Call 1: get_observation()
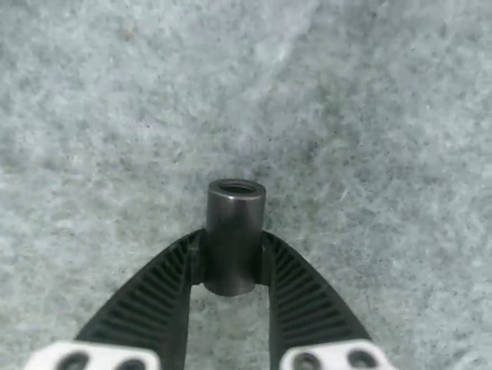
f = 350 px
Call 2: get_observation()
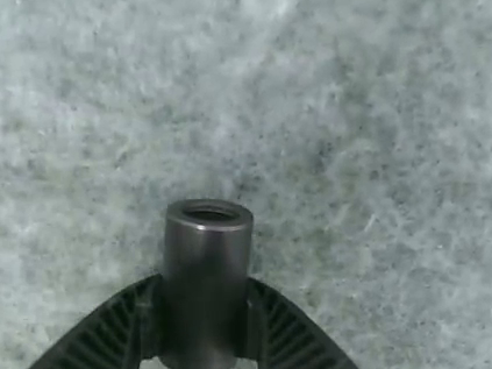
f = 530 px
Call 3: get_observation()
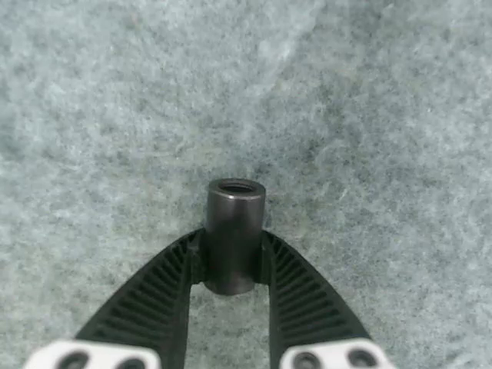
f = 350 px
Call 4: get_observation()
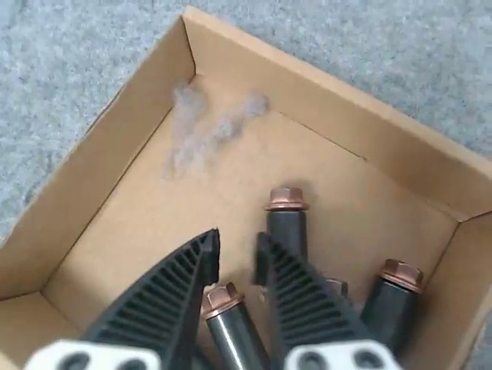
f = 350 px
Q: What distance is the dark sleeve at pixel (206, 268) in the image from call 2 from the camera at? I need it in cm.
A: I'd estimate 11.1 cm.
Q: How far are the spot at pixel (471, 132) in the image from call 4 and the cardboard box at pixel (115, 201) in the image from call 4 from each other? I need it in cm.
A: 22.0 cm
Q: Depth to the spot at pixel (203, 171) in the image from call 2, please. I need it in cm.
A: Roughly 13.0 cm from the viewpoint.
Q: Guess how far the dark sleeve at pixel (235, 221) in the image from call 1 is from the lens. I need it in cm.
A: Roughly 11.3 cm from the viewpoint.
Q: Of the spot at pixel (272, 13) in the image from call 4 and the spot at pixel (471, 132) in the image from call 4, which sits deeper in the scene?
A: Looks like the spot at pixel (272, 13) in the image from call 4.
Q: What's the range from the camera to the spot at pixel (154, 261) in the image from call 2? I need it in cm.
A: Around 13.1 cm.
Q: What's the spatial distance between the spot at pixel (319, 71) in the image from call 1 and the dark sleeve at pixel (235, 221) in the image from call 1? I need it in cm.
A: Looks like 6.2 cm.
